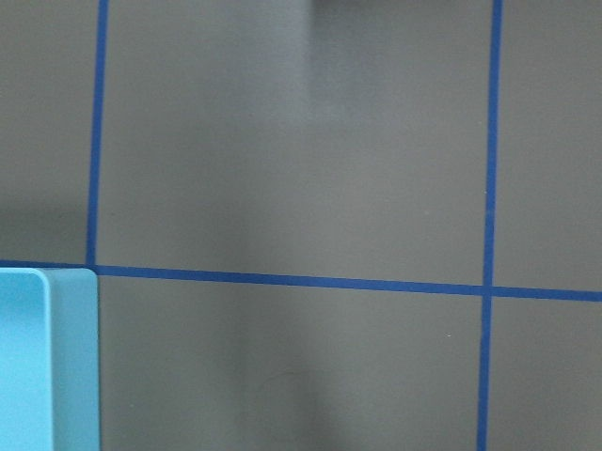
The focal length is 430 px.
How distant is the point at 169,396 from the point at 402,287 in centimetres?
26.0

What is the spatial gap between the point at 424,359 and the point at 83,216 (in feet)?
1.229

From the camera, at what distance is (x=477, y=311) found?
1.433ft

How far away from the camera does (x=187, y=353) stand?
1.443 feet

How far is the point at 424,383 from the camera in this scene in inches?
17.25

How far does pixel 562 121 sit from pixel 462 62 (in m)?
0.117

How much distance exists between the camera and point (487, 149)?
17.14 inches

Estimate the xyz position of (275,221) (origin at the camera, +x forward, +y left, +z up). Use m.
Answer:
(0.438, 0.026, 0.003)

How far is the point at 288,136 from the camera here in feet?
1.433

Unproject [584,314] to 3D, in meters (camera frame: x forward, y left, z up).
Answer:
(0.436, -0.286, -0.091)

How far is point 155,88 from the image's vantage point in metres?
0.438

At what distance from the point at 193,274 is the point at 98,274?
0.097 meters

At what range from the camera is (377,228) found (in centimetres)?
43.7

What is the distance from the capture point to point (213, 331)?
0.439m

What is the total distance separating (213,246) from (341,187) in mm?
143

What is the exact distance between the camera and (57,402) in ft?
1.188

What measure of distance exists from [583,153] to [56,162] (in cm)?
53.2

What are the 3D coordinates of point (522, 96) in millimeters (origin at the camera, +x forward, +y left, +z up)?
(435, -222, 128)
